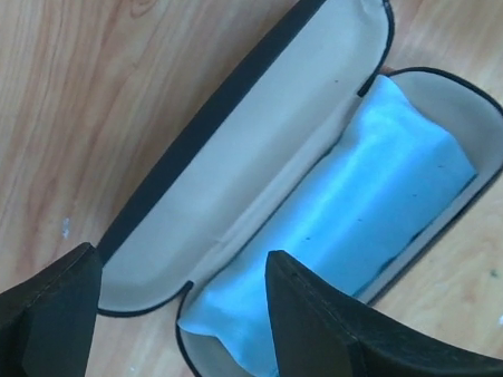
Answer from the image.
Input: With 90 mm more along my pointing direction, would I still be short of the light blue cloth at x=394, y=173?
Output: no
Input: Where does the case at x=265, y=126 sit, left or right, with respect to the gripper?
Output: right
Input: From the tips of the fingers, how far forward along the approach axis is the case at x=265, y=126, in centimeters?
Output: roughly 7.7 cm
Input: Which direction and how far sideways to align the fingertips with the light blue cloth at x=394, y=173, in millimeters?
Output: 86 mm right
